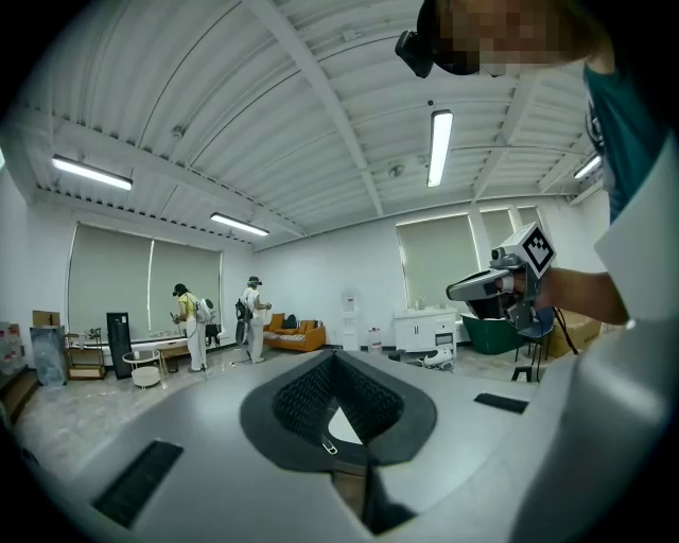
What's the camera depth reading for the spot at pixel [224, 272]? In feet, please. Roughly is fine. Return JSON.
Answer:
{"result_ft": 13}
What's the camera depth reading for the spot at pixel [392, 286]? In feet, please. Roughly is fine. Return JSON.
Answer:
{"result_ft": 11}
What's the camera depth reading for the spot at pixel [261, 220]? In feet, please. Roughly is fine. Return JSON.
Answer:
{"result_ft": 11}
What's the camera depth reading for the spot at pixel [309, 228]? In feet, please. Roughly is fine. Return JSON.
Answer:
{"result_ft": 13}
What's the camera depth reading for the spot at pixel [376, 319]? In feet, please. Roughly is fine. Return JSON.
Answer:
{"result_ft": 11}
